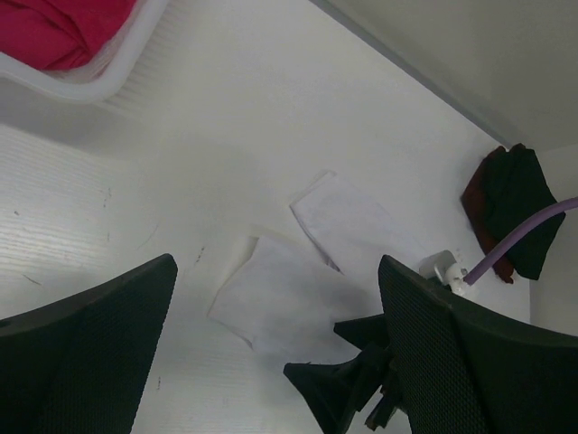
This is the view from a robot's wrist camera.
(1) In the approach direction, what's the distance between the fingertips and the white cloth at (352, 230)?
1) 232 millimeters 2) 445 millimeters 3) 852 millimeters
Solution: 1
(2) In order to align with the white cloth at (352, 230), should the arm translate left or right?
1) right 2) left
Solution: 1
